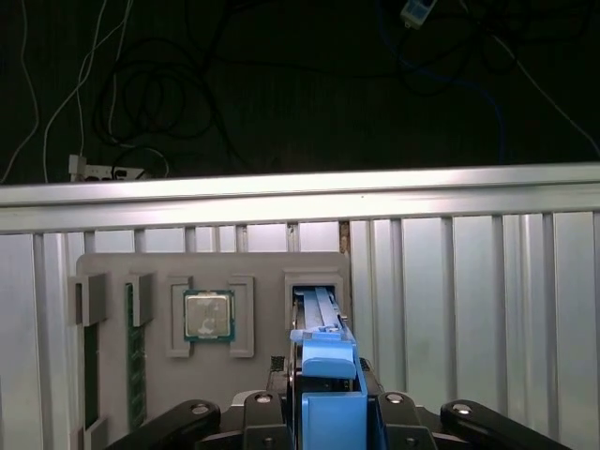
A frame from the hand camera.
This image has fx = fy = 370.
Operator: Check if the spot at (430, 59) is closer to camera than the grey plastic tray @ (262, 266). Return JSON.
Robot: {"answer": false}
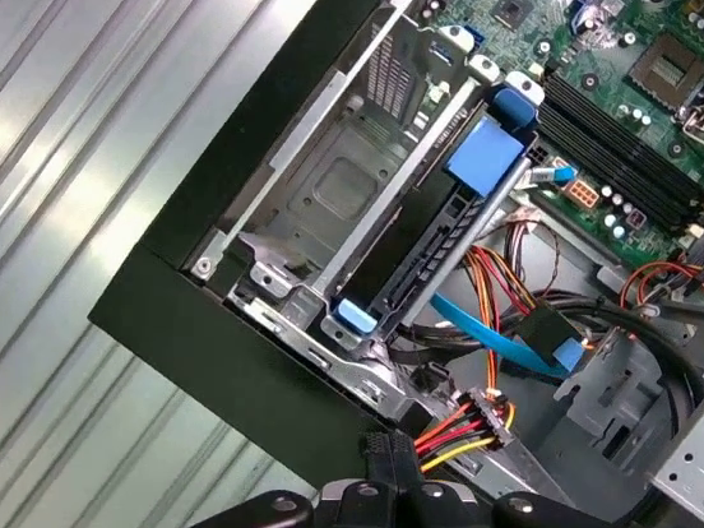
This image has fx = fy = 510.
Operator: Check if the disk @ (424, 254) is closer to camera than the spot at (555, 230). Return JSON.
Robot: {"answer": true}
